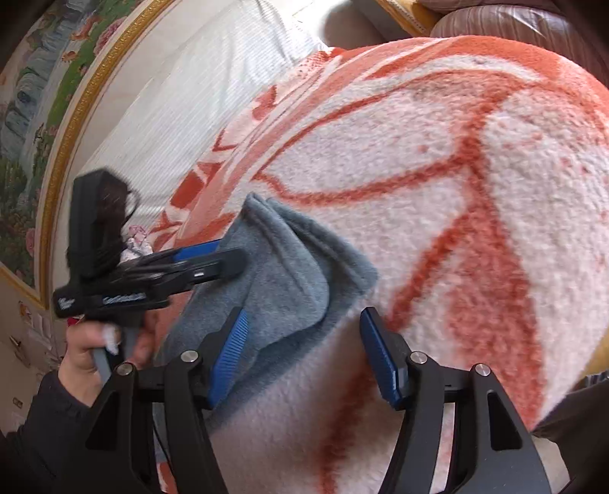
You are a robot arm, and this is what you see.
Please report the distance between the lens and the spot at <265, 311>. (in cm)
The spot at <265, 311> sits 14.3 cm from the camera.
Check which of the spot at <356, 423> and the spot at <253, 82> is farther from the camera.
Out of the spot at <356, 423> and the spot at <253, 82>, the one further from the camera is the spot at <253, 82>.
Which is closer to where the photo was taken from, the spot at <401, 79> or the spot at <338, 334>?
Between the spot at <401, 79> and the spot at <338, 334>, the one that comes first in depth is the spot at <338, 334>.
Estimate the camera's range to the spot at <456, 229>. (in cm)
From the viewpoint of this photo, the spot at <456, 229> is 10.4 cm away.
